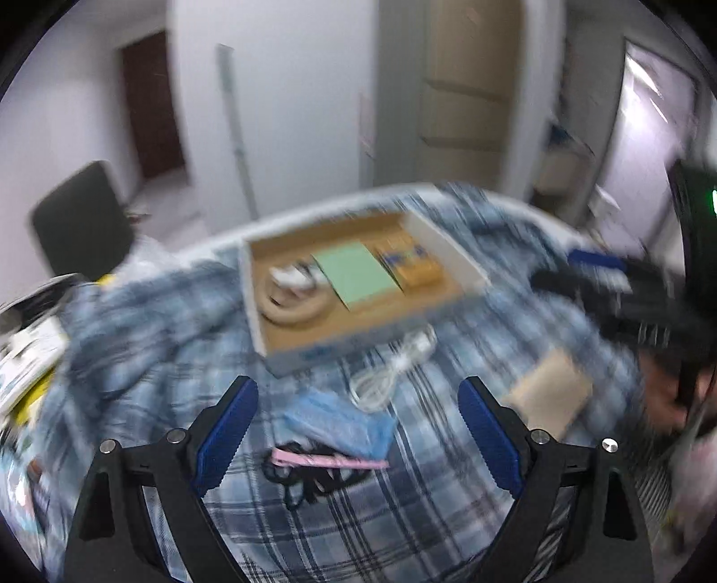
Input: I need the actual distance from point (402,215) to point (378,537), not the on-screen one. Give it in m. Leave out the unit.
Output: 0.39
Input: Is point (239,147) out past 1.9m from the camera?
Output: No.
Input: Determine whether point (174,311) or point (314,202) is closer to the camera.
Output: point (174,311)
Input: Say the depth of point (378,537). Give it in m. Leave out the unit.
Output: 0.15
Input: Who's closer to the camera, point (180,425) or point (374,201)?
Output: point (180,425)
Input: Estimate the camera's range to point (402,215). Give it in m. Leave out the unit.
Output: 0.39
